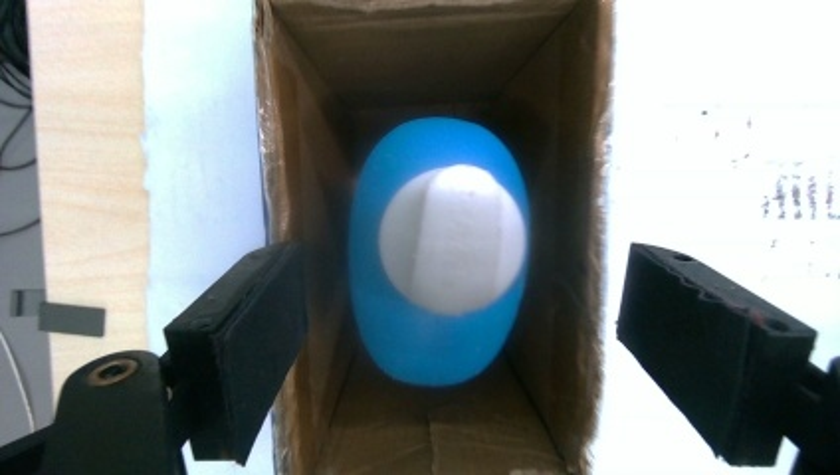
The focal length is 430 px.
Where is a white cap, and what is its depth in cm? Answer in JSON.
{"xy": [452, 222], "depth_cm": 8.7}
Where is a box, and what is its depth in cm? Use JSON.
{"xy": [371, 64], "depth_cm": 17.6}
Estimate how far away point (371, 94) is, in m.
0.227
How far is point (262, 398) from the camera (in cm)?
7.6
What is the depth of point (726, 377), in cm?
6.9
